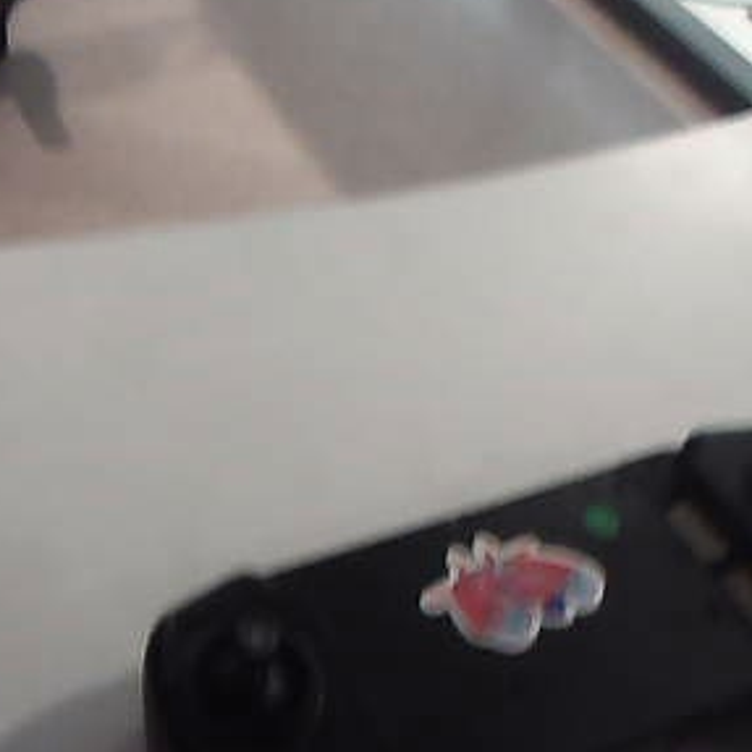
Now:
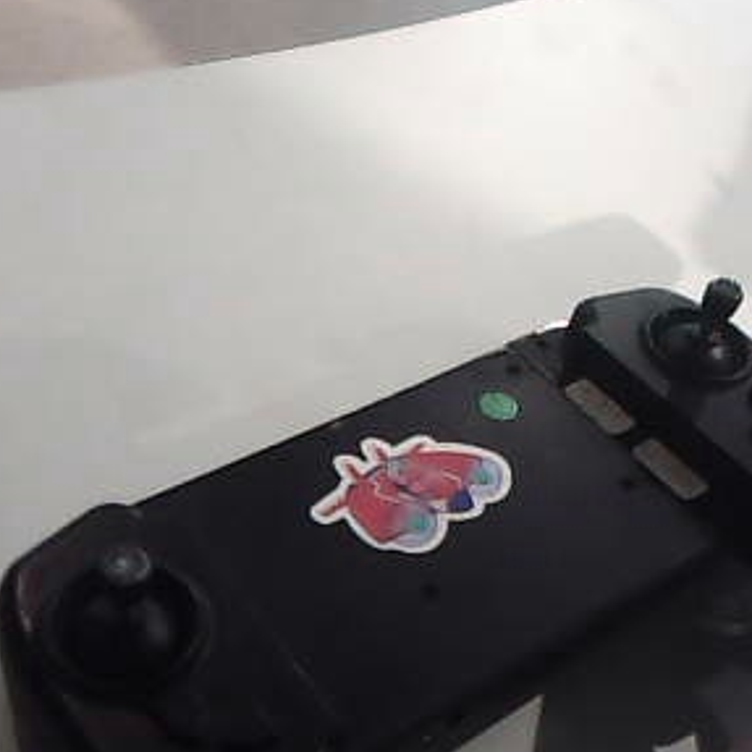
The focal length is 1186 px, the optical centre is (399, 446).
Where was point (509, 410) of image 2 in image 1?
[612, 527]
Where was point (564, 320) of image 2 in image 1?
[676, 448]
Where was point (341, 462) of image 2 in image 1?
[452, 559]
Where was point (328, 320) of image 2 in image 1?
[455, 439]
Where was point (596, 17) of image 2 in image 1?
[715, 171]
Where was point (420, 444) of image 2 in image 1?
[525, 551]
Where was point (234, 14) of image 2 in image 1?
[400, 152]
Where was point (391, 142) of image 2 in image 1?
[520, 285]
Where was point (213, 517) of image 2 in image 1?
[344, 600]
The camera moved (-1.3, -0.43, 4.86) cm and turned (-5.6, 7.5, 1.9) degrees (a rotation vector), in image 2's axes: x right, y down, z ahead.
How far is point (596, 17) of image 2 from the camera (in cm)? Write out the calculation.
Match in image 1: (715, 171)
Lens distortion: small
Corrected for the turn = (715, 171) rotated by (5.6, -7.5, -1.9) degrees = (549, 46)
Shift in x = 549 - 596 = -47 px
Pixels from centre = 549 - 399 = 150 px
Depth = (focal length · move right - pixels from centre · move ahead) / shift = (1186 · (-1.3) - 150 · 4.86) / (-47) = (-1541.8 - 729) / (-47) = -2270.8 / (-47) = 48.3 cm
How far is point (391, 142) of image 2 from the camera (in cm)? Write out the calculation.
Match in image 1: (520, 285)
Lens distortion: small
Corrected for the turn = (520, 285) rotated by (5.6, -7.5, -1.9) degrees = (358, 164)
Shift in x = 358 - 391 = -33 px
Pixels from centre = 358 - 399 = -41 px
Depth = (focal length · move right - pixels from centre · move ahead) / shift = (1186 · (-1.3) - (-41) · 4.86) / (-33) = (-1541.8 - (-199.26)) / (-33) = -1342.54 / (-33) = 40.7 cm
